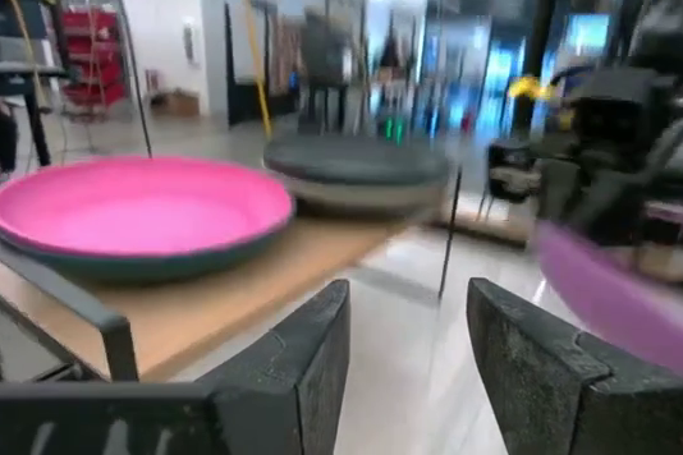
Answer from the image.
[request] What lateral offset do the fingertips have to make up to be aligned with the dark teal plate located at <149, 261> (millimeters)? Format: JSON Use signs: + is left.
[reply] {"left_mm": 141}
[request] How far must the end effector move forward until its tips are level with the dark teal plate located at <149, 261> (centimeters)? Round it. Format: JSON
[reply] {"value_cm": 13}
